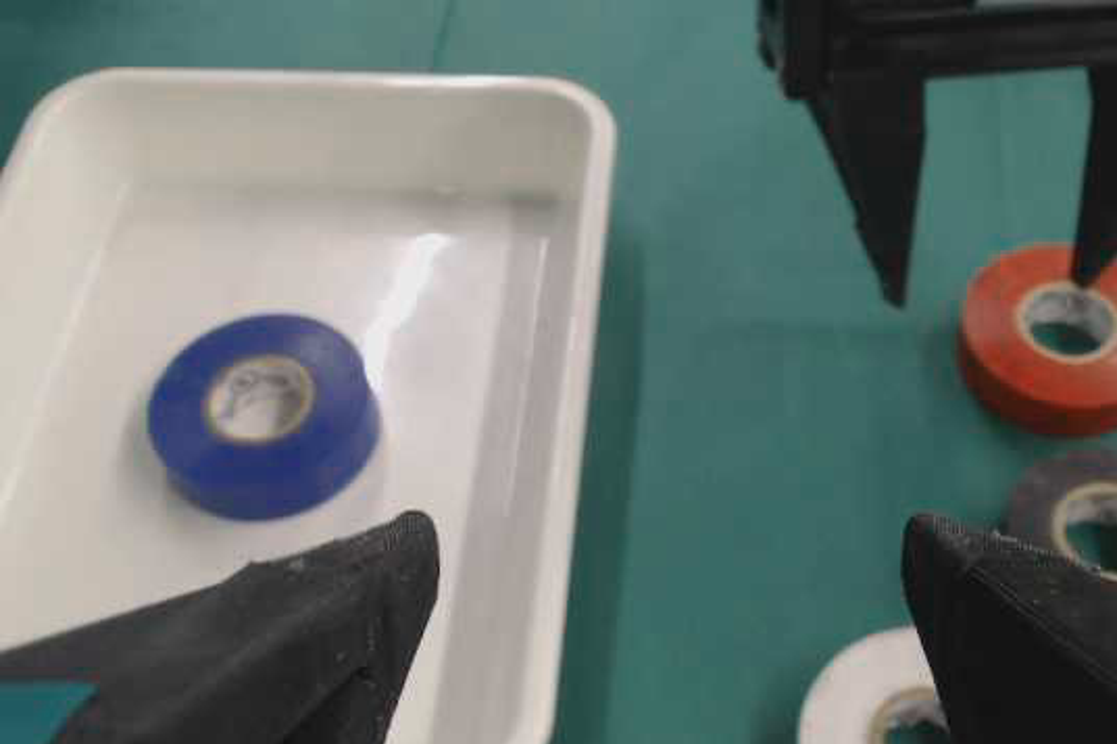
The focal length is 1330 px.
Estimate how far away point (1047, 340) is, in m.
0.49
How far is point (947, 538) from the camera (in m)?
0.15
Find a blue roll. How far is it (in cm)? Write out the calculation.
Pixel: (261, 411)
Edge pixels: (158, 453), (368, 383)
Size in the image = sqrt((368 - 158)^2 + (453 - 383)^2) = 221 px
Actual size: about 7.3 cm
Depth = focal length * actual size / size in the image = 1330 * 7.3 / 221 = 43.9 cm
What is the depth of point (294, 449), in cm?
44.6
